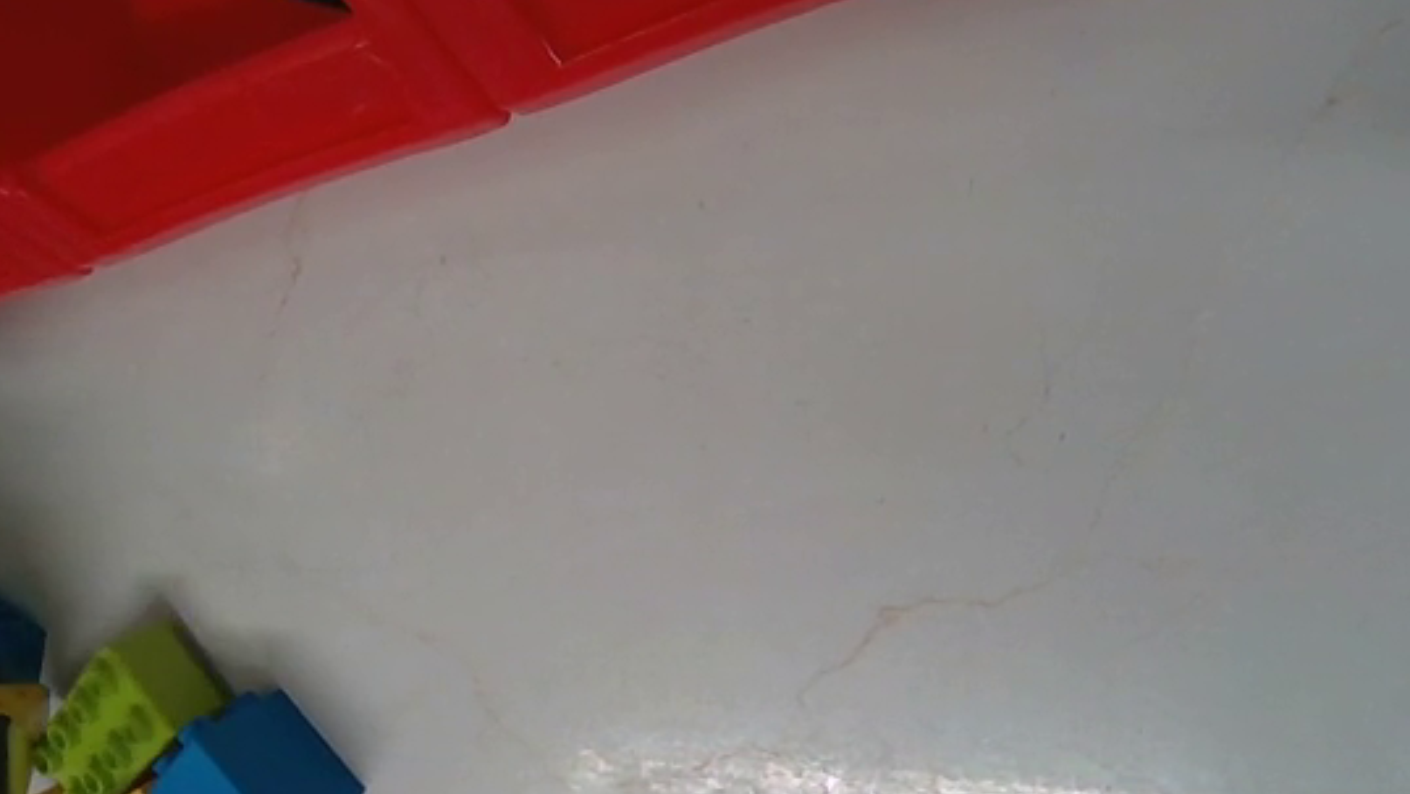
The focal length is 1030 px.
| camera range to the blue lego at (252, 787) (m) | 0.262 |
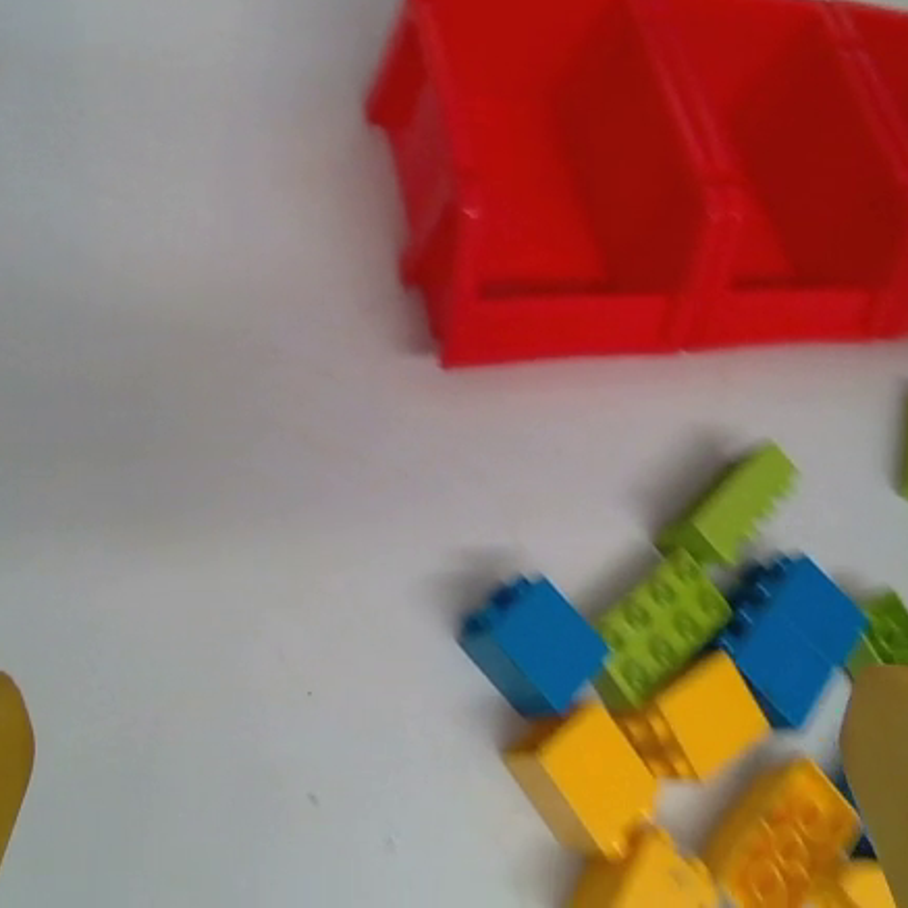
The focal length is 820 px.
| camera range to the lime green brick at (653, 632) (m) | 0.318 |
